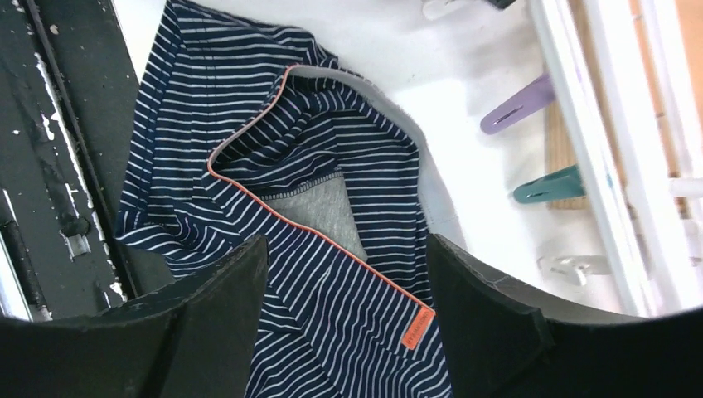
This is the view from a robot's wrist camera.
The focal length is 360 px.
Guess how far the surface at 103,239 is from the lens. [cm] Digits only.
21.9
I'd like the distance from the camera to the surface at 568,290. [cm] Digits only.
32.0
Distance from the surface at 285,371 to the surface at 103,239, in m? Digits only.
0.143
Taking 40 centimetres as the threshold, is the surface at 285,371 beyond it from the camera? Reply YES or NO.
NO
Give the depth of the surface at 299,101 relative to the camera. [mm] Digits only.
226
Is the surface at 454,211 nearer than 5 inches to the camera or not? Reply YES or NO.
NO
